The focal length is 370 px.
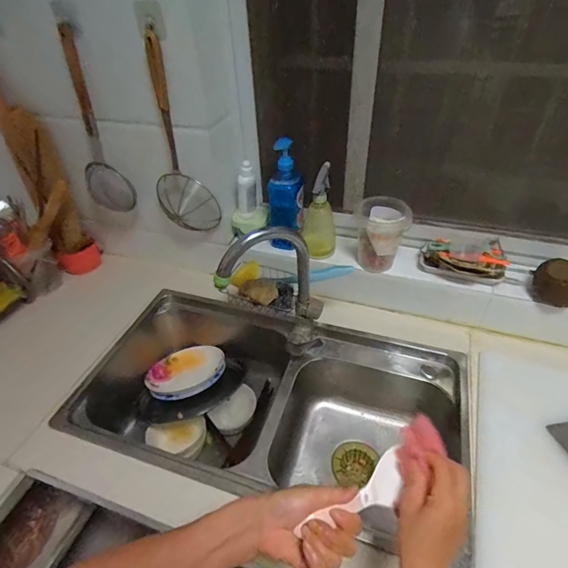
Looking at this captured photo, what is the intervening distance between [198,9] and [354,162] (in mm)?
433

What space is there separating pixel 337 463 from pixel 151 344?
541 mm

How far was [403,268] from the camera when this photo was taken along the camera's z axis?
0.915 meters

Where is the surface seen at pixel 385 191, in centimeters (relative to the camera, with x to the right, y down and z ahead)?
(26.0, -23.6, 94.9)

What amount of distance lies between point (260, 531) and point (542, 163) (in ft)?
3.546

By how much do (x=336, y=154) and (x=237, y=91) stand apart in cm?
31.2

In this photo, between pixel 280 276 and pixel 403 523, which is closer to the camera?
pixel 403 523

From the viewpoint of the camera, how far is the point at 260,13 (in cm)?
78.1

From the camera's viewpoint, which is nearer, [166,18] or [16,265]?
[166,18]

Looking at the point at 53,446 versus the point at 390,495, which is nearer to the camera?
the point at 390,495

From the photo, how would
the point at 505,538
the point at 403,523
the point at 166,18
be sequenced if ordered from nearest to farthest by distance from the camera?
the point at 403,523, the point at 505,538, the point at 166,18

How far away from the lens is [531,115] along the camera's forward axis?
92.5 centimetres

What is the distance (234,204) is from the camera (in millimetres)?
967

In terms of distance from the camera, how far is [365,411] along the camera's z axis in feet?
3.050

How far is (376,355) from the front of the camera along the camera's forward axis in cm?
85.5

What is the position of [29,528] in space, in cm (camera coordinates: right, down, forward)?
(-57.4, 55.2, 83.7)

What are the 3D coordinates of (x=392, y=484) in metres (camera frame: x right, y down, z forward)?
(0.131, 0.243, 0.449)

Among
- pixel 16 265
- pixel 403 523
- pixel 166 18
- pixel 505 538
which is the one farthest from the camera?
pixel 16 265

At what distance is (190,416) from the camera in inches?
34.92

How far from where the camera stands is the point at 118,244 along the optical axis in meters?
1.162

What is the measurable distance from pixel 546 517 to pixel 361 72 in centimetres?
85.0

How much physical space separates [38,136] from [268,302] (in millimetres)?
726

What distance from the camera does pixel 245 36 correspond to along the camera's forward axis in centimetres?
78.4
